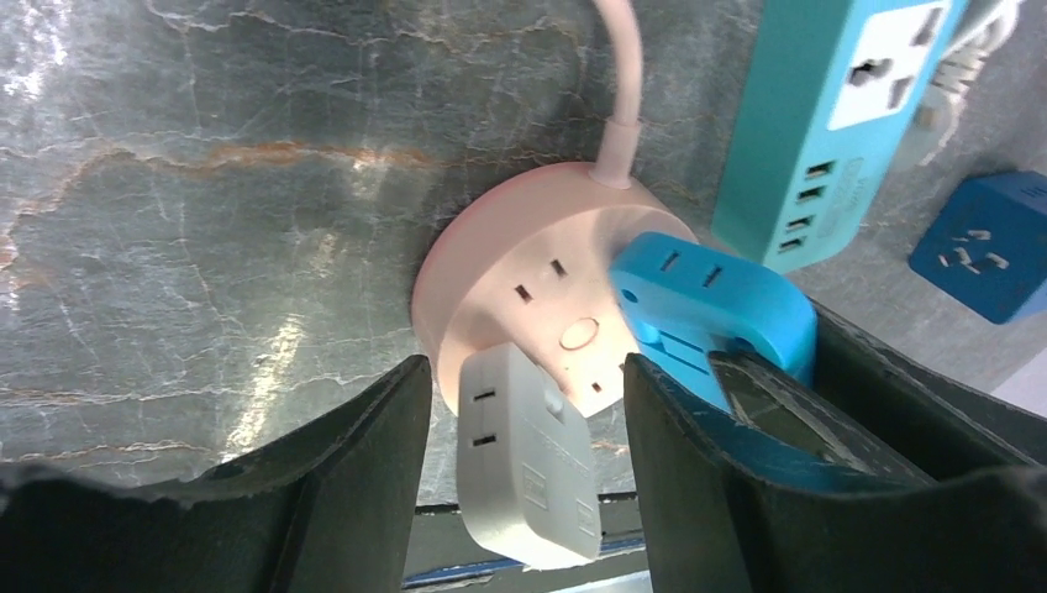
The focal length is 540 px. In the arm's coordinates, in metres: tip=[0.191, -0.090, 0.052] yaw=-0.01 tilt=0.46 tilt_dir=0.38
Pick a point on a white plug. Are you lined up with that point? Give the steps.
White plug: pixel (525, 457)
Spot straight below the gripper: (509, 338)
Offset right in the image ≈ -0.009 m (as if seen from straight overhead; perspective puts the point's pixel right of the landing spot)
Offset up in the image ≈ -0.014 m
Image right, in the arm's axes = (cos(yaw), sin(yaw)) = (cos(-0.01), sin(-0.01)) = (1.000, -0.010)
Image up, in the arm's axes = (-sin(yaw), cos(yaw)) = (0.010, 1.000)
Move = offset right × image right + offset up × image up = -0.009 × (1.000, -0.010) + (-0.014) × (0.010, 1.000) = (-0.009, -0.014) m
New position = tip + move = (0.191, -0.090) + (-0.009, -0.014) = (0.182, -0.104) m
Distance to move = √((-0.009)² + (-0.014)²) = 0.017 m
Lined up (within 0.02 m)? 0.017 < 0.02, so yes
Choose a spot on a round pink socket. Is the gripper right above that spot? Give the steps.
Round pink socket: pixel (519, 247)
Spot straight below the gripper: (509, 338)
Offset right in the image ≈ 0.007 m
Offset up in the image ≈ 0.026 m
Image right, in the arm's axes = (cos(yaw), sin(yaw)) = (cos(-0.01), sin(-0.01)) = (1.000, -0.010)
Image up, in the arm's axes = (-sin(yaw), cos(yaw)) = (0.010, 1.000)
Move = offset right × image right + offset up × image up = 0.007 × (1.000, -0.010) + 0.026 × (0.010, 1.000) = (0.007, 0.026) m
New position = tip + move = (0.191, -0.090) + (0.007, 0.026) = (0.198, -0.064) m
Distance to move = √(0.007² + 0.026²) = 0.027 m
Lined up (within 0.02 m)? 0.027 ≥ 0.02, so no
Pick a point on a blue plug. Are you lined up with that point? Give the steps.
Blue plug: pixel (703, 303)
Spot straight below the gripper: (509, 338)
Offset right in the image ≈ 0.040 m
Offset up in the image ≈ 0.024 m
Image right, in the arm's axes = (cos(yaw), sin(yaw)) = (cos(-0.01), sin(-0.01)) = (1.000, -0.010)
Image up, in the arm's axes = (-sin(yaw), cos(yaw)) = (0.010, 1.000)
Move = offset right × image right + offset up × image up = 0.040 × (1.000, -0.010) + 0.024 × (0.010, 1.000) = (0.040, 0.024) m
New position = tip + move = (0.191, -0.090) + (0.040, 0.024) = (0.231, -0.066) m
Distance to move = √(0.040² + 0.024²) = 0.047 m
Lined up (within 0.02 m)? 0.047 ≥ 0.02, so no
